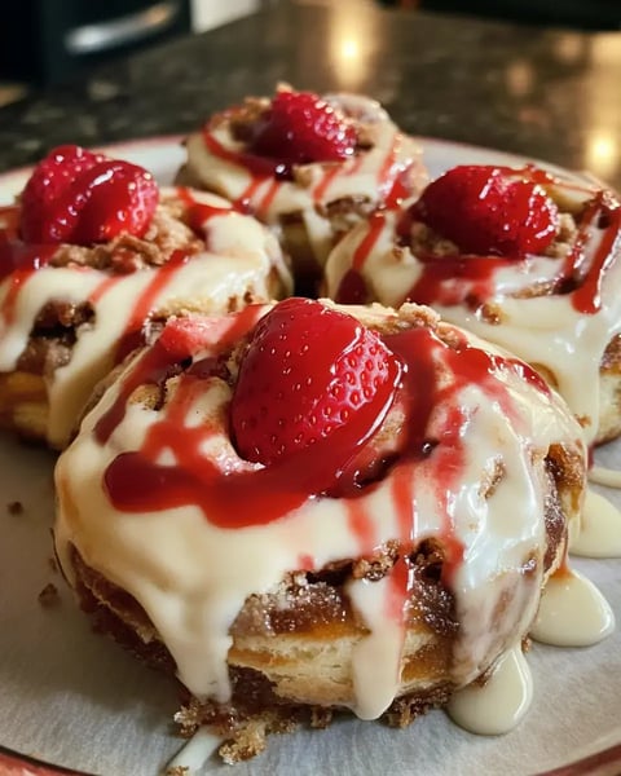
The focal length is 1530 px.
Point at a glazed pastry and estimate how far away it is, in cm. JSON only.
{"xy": [318, 511], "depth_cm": 26.8}
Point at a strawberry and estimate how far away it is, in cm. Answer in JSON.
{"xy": [311, 383], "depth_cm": 27.5}
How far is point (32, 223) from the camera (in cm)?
35.6
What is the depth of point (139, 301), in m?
0.341
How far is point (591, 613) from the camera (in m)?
0.301
